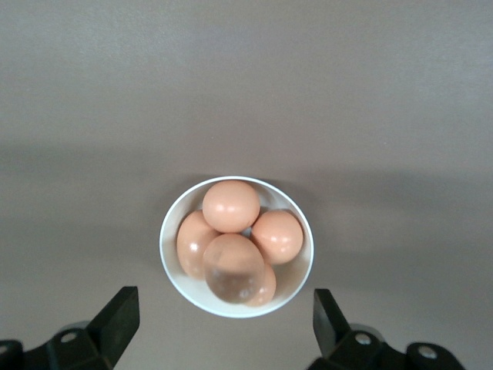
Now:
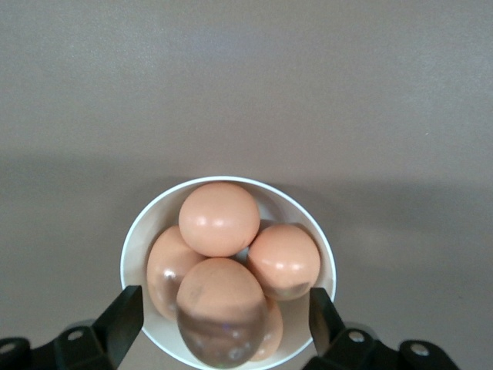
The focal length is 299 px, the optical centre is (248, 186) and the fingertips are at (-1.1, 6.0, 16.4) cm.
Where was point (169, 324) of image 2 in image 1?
[193, 282]
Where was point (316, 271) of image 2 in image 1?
[300, 243]
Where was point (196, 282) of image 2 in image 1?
[216, 249]
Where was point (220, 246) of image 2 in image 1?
[232, 225]
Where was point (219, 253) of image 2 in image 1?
[231, 230]
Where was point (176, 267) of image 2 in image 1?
[200, 240]
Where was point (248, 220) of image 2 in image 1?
[251, 208]
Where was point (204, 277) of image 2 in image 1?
[222, 246]
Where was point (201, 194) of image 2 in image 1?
[218, 189]
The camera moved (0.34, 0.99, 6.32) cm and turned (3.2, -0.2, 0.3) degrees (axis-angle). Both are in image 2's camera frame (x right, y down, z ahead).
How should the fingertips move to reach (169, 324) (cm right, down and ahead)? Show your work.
In image 1: (193, 282)
Lens distortion: small
Corrected for the turn = (193, 282) rotated by (-3.2, 0.2, -0.3) degrees = (194, 301)
Parallax in x = 194 − 169 = 25 px
Pixels from centre = 194 − 248 = -54 px
Depth = (focal length × move right − pixels from centre × move ahead) ÷ parallax = (299 × 0.34 − (-54) × 6.32) ÷ 25 = (101.66 − (-341.28)) ÷ 25 = 442.94 ÷ 25 = 17.7 cm
Right of the camera = (x − centre x) × depth ÷ focal length = (169 − 248) × 17.7 ÷ 299 = -4.7 cm
Down from the camera = (y − centre y) × depth ÷ focal length = (324 − 186) × 17.7 ÷ 299 = 8.2 cm
From the fingertips = (right, down, depth) − fingertips = (-4.7, 8.2, 17.7) − (-1.1, 6.0, 16.4) = (-3.6, 2.2, 1.3) cm
Would closing now pinch that exact spot? no
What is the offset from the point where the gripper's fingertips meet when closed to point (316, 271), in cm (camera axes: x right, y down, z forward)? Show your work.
In image 1: (300, 243)
Lens distortion: small
Corrected for the turn = (300, 243) rotated by (-3.2, 0.2, -0.3) degrees = (302, 260)
Parallax in x = 302 − 316 = -14 px
Pixels from centre = 302 − 248 = 54 px
Depth = (focal length × move right − pixels from centre × move ahead) ÷ parallax = (299 × 0.34 − 54 × 6.32) ÷ (-14) = (101.66 − 341.28) ÷ (-14) = -239.62 ÷ (-14) = 17.1 cm
Right of the camera = (x − centre x) × depth ÷ focal length = (316 − 248) × 17.1 ÷ 299 = 3.9 cm
Down from the camera = (y − centre y) × depth ÷ focal length = (271 − 186) × 17.1 ÷ 299 = 4.9 cm
From the fingertips = (right, down, depth) − fingertips = (3.9, 4.9, 17.1) − (-1.1, 6.0, 16.4) = (5.0, -1.1, 0.7) cm
Would closing now pinch that exact spot? no
